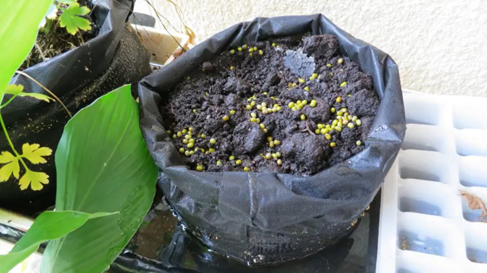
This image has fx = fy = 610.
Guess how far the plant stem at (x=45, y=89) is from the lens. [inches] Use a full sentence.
The plant stem at (x=45, y=89) is at a depth of 19.2 inches.
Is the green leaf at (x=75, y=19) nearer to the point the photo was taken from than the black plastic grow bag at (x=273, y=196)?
no
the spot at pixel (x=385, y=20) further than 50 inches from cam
no
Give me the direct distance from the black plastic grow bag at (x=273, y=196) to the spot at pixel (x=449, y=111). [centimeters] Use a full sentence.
A string stretched from the black plastic grow bag at (x=273, y=196) to the spot at pixel (x=449, y=111) would measure 25.3 centimeters.
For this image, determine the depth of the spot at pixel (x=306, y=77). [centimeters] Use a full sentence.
Relative to the camera, the spot at pixel (x=306, y=77) sits at a depth of 54.9 centimeters.
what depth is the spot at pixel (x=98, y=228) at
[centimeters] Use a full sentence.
Relative to the camera, the spot at pixel (x=98, y=228) sits at a depth of 46.7 centimeters.
